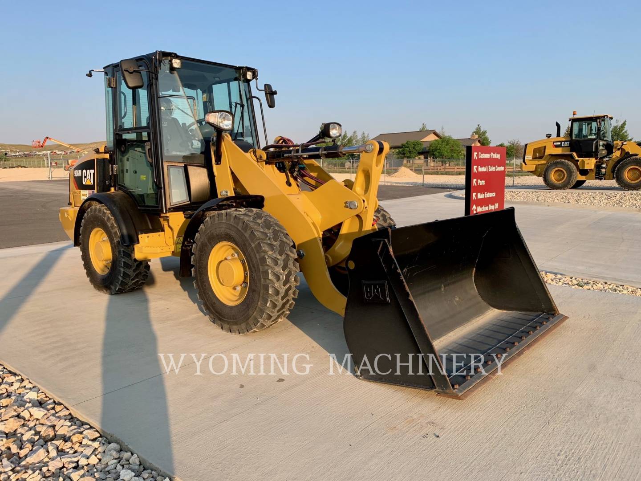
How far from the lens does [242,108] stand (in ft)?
19.8

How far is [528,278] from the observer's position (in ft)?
14.8

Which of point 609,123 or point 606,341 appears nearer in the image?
point 606,341

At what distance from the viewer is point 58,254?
8.70 metres

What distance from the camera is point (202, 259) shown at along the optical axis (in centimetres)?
455

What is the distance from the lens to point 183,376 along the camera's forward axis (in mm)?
3693

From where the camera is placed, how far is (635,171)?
19.2 m

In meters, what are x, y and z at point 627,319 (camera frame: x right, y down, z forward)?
(2.93, 0.76, 4.71)

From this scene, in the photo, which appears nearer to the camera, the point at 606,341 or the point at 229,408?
the point at 229,408

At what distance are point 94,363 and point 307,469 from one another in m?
2.23

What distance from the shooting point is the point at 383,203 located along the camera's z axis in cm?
1809

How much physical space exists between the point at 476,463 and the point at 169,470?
1.61 meters

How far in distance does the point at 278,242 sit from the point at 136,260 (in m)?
2.43

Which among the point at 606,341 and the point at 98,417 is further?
the point at 606,341

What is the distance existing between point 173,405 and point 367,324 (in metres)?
1.40

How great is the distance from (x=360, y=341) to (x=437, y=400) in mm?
638

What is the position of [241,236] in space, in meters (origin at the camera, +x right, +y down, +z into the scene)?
(-0.67, -0.04, 4.18)

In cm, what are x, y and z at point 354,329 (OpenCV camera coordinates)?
(24, 63, 350)

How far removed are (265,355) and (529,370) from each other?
2.05m

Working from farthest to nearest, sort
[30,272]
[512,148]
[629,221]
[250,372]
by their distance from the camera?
[512,148] > [629,221] > [30,272] > [250,372]

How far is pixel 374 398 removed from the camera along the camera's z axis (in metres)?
3.29

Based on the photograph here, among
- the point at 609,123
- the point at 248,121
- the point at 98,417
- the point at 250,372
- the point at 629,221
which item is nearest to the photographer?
the point at 98,417

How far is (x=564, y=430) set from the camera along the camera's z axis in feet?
9.46
